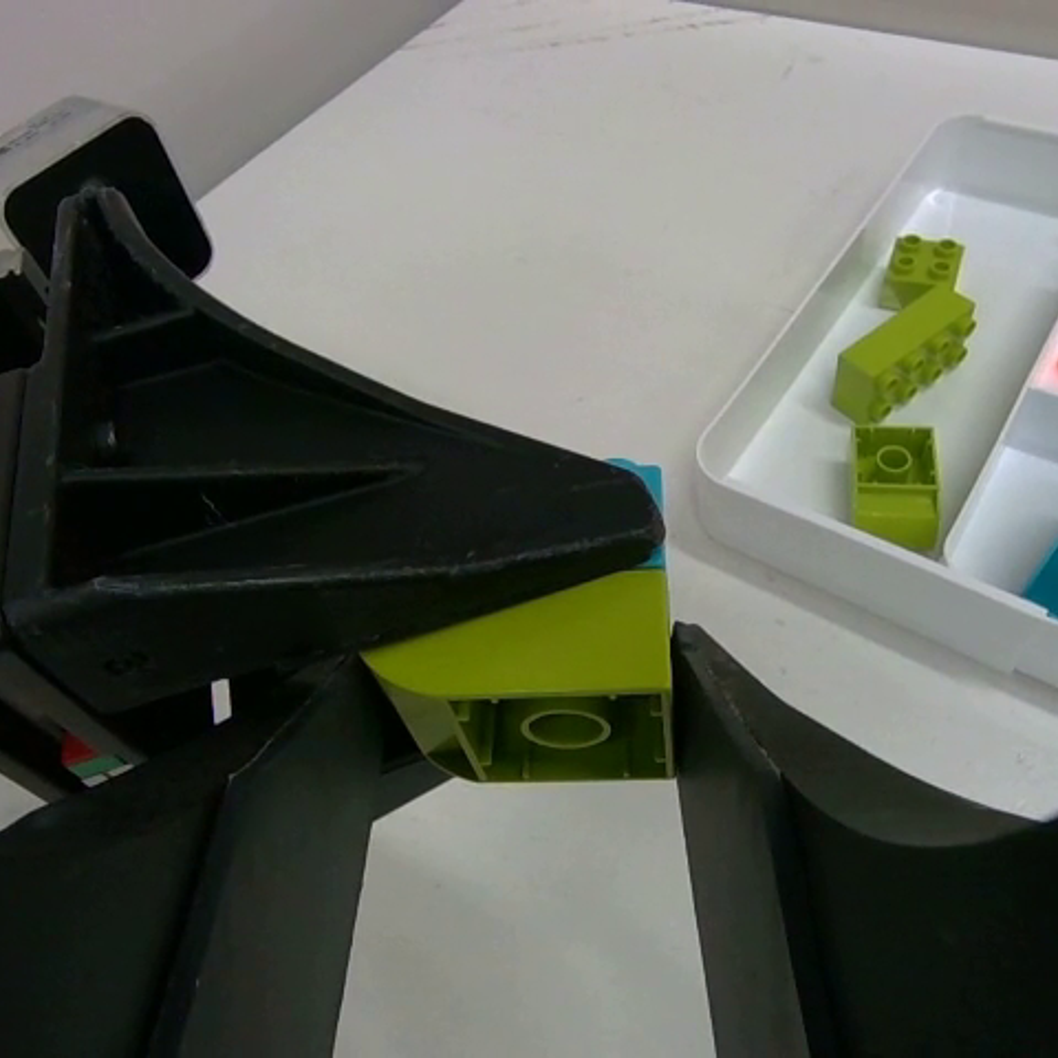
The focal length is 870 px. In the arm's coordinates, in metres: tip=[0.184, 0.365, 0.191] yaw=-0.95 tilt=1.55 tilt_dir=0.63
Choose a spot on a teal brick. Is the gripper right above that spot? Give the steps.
Teal brick: pixel (644, 477)
Going straight down, the gripper lands at: (529, 647)
Error right in the picture ≈ 0.023 m
Error up in the picture ≈ 0.013 m
Picture right, in the arm's axes = (cos(yaw), sin(yaw)) = (cos(-0.95), sin(-0.95)) = (0.582, -0.813)
Picture up, in the arm's axes = (-sin(yaw), cos(yaw)) = (0.813, 0.582)
Move = error right * picture right + error up * picture up = 0.023 * (0.582, -0.813) + 0.013 * (0.813, 0.582) = (0.024, -0.011) m
New position = tip + move = (0.184, 0.365) + (0.024, -0.011) = (0.208, 0.354) m
Distance to move = sqrt(0.024^2 + (-0.011)^2) = 0.026 m
Lined up (within 0.02 m)? 0.026 >= 0.02, so no
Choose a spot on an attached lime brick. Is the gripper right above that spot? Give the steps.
Attached lime brick: pixel (560, 686)
Going straight down, the gripper lands at: (529, 647)
Error right in the picture ≈ 0.009 m
Error up in the picture ≈ -0.020 m
Picture right, in the arm's axes = (cos(yaw), sin(yaw)) = (cos(-0.95), sin(-0.95)) = (0.582, -0.813)
Picture up, in the arm's axes = (-sin(yaw), cos(yaw)) = (0.813, 0.582)
Move = error right * picture right + error up * picture up = 0.009 * (0.582, -0.813) + (-0.020) * (0.813, 0.582) = (-0.011, -0.019) m
New position = tip + move = (0.184, 0.365) + (-0.011, -0.019) = (0.173, 0.346) m
Distance to move = sqrt((-0.011)^2 + (-0.019)^2) = 0.022 m
Lined up (within 0.02 m)? 0.022 >= 0.02, so no
